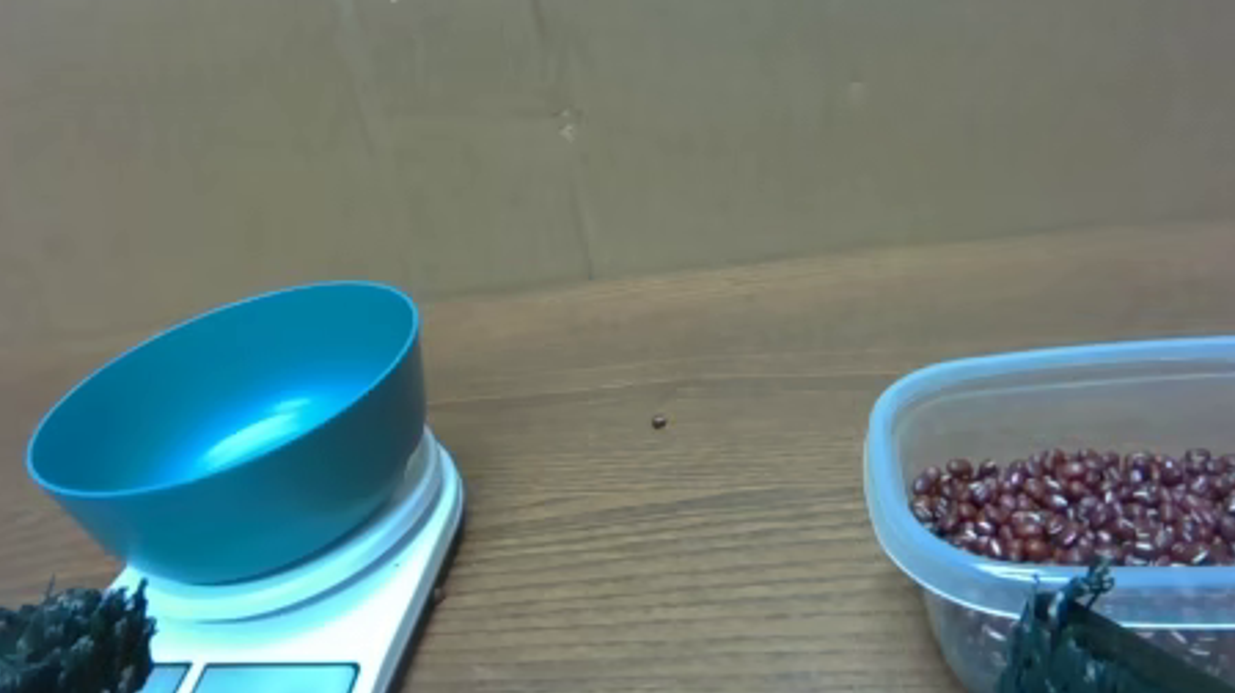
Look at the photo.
[request] In camera-relative terms, what left/right, up/down and forward/back movement carries the white scale at (279, 647) to the position of the blue bowl at (188, 493)? I need it in meters. Round it.
[reply] 0.02 left, 0.07 up, 0.03 back
[request] Is the gripper opening of 0.09 m wide enough to fit around the blue bowl at (188, 493)?
[reply] no
